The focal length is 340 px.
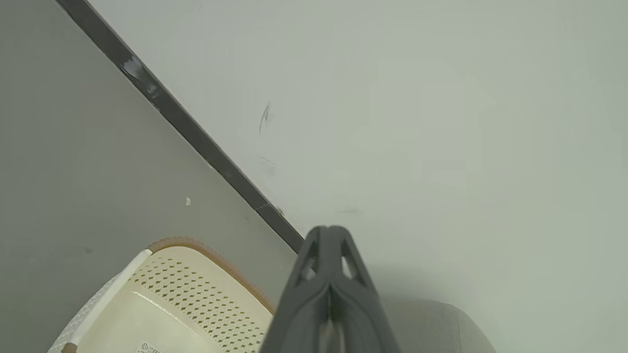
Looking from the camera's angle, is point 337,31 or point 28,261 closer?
point 28,261

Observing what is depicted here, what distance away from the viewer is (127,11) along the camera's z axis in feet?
1.81

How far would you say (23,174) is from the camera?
43.4cm

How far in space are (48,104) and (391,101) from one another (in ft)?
1.66

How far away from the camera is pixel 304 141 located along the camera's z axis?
2.040 ft

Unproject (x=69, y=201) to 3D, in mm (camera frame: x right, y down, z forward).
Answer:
(-332, 34, 465)

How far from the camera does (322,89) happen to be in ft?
1.82

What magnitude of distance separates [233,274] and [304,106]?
29.3 centimetres

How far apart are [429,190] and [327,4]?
0.36m

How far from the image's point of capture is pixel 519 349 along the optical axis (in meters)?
0.85

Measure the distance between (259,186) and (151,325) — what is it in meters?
0.33

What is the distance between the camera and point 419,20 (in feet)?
1.51

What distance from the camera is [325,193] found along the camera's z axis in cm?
68.3

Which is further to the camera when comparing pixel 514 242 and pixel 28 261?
pixel 514 242

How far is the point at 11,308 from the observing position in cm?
37.2

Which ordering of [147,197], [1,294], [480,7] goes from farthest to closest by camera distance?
[147,197]
[480,7]
[1,294]

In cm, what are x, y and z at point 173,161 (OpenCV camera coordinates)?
(-25.4, -2.7, 62.9)
